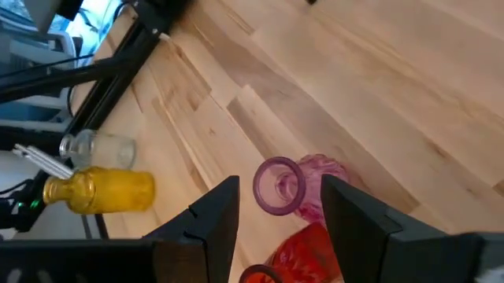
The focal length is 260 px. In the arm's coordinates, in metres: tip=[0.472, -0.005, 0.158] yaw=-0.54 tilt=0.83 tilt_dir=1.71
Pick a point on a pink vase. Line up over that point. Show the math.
Pink vase: pixel (287, 180)
Going straight down, the gripper lands at: (365, 197)
Error right in the picture: about -0.025 m
Error up in the picture: about 0.008 m
Picture right, in the arm's axes = (cos(yaw), sin(yaw)) = (cos(-0.54), sin(-0.54)) = (0.858, -0.514)
Picture up, in the arm's axes = (-sin(yaw), cos(yaw)) = (0.514, 0.858)
Move = error right * picture right + error up * picture up = -0.025 * (0.858, -0.514) + 0.008 * (0.514, 0.858) = (-0.017, 0.020) m
New position = tip + move = (0.472, -0.005) + (-0.017, 0.020) = (0.455, 0.015) m
Length of the move = sqrt((-0.017)^2 + 0.020^2) = 0.026 m
Lined up before moving (within 0.02 m)? 0.026 >= 0.02, so no
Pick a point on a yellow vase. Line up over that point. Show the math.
Yellow vase: pixel (102, 191)
Going straight down, the gripper lands at: (365, 197)
Error right in the picture: about -0.307 m
Error up in the picture: about 0.011 m
Picture right, in the arm's axes = (cos(yaw), sin(yaw)) = (cos(-0.54), sin(-0.54)) = (0.858, -0.514)
Picture up, in the arm's axes = (-sin(yaw), cos(yaw)) = (0.514, 0.858)
Move = error right * picture right + error up * picture up = -0.307 * (0.858, -0.514) + 0.011 * (0.514, 0.858) = (-0.258, 0.167) m
New position = tip + move = (0.472, -0.005) + (-0.258, 0.167) = (0.214, 0.162) m
Length of the move = sqrt((-0.258)^2 + 0.167^2) = 0.307 m
Lined up before moving (within 0.02 m)? 0.307 >= 0.02, so no
